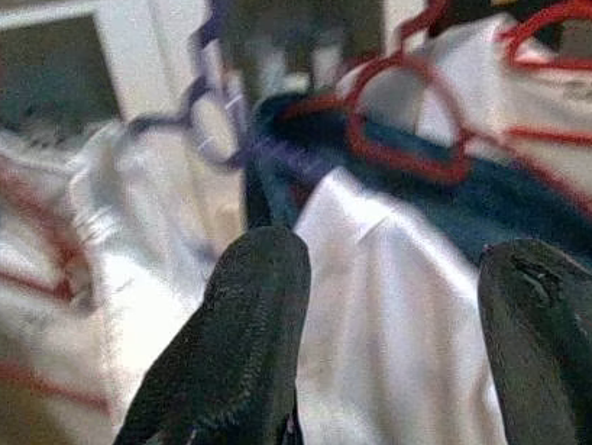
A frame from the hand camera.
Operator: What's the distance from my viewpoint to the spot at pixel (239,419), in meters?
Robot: Its depth is about 0.062 meters.
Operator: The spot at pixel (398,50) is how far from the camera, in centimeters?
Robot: The depth is 34.7 centimeters.
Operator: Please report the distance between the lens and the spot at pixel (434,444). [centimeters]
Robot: Its depth is about 24.8 centimeters.
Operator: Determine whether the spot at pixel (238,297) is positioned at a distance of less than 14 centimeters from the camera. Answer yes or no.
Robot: yes
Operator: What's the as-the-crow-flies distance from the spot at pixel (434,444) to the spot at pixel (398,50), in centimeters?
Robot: 22.0 centimeters
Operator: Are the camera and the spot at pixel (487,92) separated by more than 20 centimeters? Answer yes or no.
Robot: yes
